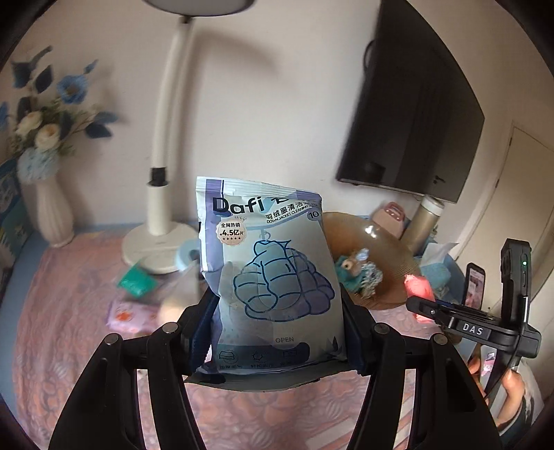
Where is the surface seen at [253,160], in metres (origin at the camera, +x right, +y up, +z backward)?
(-0.046, 0.155, -0.445)

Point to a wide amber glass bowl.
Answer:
(388, 255)

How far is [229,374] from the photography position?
0.248ft

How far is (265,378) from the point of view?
77 millimetres

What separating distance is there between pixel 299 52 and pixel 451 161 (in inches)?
27.42

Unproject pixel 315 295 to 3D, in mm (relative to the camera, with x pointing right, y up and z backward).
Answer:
(19, -29, -92)

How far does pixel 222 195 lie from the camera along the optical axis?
115 mm

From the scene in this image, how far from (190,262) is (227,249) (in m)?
0.24

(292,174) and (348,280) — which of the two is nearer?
(348,280)

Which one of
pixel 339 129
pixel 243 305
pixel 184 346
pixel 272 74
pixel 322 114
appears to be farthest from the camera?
pixel 339 129

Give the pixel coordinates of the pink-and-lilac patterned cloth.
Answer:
(69, 346)

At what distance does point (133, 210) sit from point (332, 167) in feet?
1.65

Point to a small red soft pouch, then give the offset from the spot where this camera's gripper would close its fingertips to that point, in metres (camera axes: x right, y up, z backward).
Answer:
(418, 287), offset (0.169, -0.031, -0.071)

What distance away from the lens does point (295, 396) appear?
0.672 feet

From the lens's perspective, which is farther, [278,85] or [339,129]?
[339,129]

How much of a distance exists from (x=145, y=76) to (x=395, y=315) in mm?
649

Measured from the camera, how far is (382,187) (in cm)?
49.9

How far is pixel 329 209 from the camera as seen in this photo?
2.042ft

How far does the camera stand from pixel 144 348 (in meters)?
0.06

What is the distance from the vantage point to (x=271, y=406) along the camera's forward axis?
190 millimetres
